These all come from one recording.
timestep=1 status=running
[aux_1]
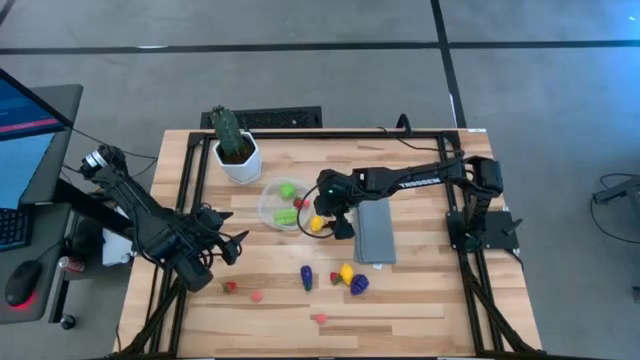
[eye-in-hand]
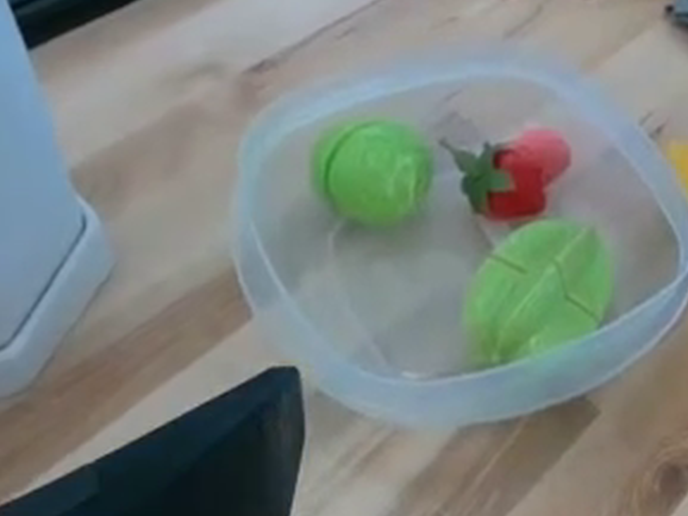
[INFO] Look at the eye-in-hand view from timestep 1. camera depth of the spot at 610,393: 29.7 centimeters
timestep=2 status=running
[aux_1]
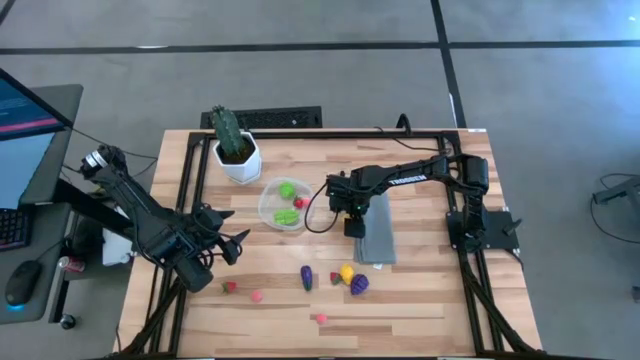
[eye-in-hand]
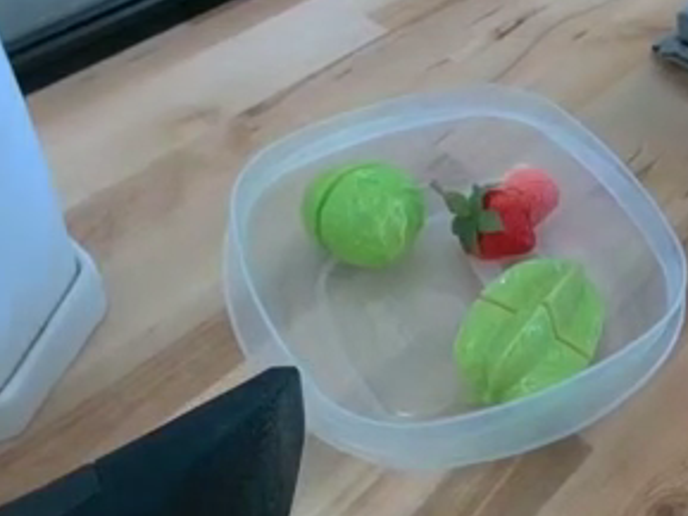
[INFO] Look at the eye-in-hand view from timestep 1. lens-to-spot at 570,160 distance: 35.6 centimeters
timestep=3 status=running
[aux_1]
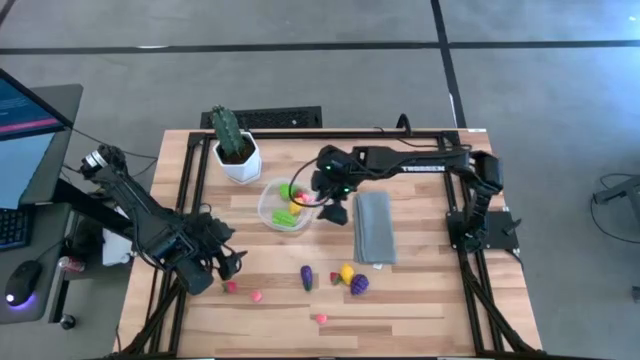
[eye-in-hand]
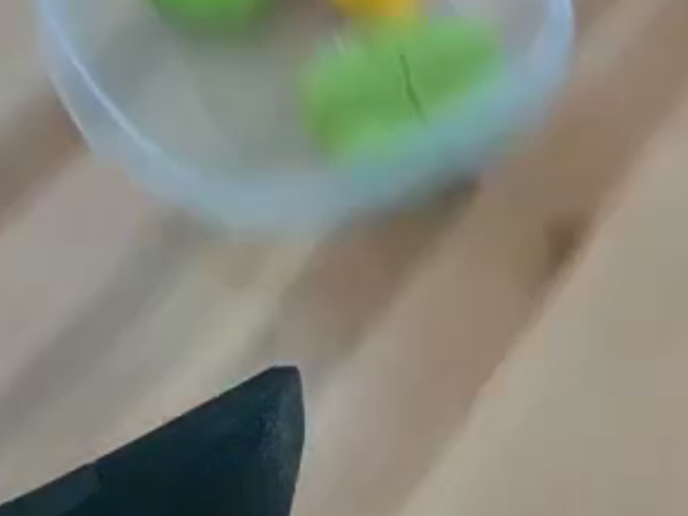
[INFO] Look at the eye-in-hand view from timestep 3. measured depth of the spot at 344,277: 27.8 centimeters
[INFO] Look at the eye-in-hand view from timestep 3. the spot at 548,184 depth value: 28.5 centimeters
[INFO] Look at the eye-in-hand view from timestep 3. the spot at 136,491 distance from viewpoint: 7.2 centimeters
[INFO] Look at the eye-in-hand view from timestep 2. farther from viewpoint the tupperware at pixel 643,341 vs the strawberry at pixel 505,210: the strawberry
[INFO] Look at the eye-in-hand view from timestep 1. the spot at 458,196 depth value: 36.3 centimeters
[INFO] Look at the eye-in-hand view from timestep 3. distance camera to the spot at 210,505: 8.1 centimeters
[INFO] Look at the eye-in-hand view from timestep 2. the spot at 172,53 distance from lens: 48.5 centimeters
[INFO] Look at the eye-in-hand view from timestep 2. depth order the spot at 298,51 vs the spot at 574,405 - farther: the spot at 298,51
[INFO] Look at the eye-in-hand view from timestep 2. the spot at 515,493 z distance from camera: 28.6 centimeters
